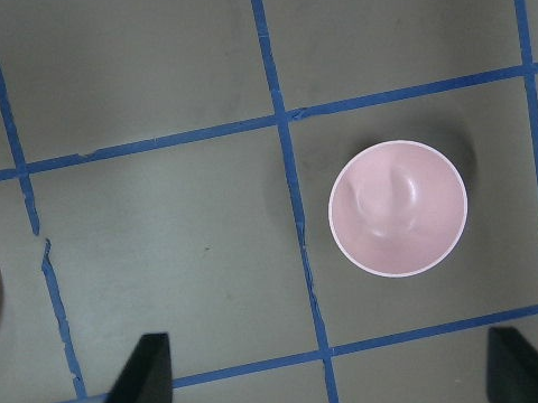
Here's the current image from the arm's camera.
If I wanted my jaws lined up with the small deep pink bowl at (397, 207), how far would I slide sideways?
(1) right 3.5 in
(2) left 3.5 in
(1) right 3.5 in
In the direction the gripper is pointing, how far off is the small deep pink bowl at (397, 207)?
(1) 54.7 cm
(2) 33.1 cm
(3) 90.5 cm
(2) 33.1 cm
